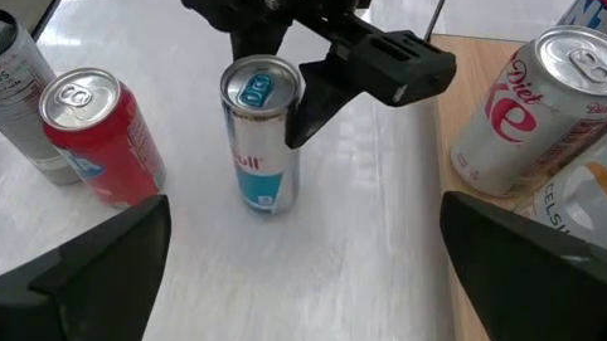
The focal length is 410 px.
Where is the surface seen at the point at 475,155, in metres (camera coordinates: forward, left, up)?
(0.310, -0.124, 0.011)

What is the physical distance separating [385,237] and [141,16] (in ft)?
1.242

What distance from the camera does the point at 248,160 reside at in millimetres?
275

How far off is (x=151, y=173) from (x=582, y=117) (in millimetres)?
292

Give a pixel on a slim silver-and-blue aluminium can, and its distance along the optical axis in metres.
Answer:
(262, 156), 0.268 metres

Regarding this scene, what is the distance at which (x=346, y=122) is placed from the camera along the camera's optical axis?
41.6 cm

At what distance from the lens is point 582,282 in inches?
2.75

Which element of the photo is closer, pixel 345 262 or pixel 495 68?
pixel 345 262

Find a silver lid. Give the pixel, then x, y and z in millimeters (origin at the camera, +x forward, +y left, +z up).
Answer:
[81,100], at (255, 147, 46)

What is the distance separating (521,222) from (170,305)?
28.8 cm

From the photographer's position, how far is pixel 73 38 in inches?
17.68

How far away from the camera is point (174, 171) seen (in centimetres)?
37.5

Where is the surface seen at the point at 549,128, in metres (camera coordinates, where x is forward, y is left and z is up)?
(0.251, -0.143, 0.025)

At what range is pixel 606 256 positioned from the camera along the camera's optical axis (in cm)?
7.7

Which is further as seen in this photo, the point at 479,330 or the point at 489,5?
the point at 489,5

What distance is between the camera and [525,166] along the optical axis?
0.284m

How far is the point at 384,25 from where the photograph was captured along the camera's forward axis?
49.1 centimetres

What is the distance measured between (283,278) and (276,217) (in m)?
0.054

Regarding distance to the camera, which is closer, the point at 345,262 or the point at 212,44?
the point at 345,262
